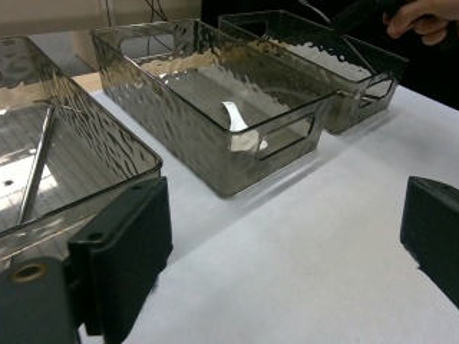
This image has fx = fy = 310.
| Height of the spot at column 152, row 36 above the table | 6.2 cm |
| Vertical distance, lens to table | 21.5 cm |
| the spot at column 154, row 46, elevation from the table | 4.8 cm |
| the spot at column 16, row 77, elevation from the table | 3.9 cm |
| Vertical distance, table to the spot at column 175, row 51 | 3.6 cm |
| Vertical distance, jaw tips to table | 13.8 cm |
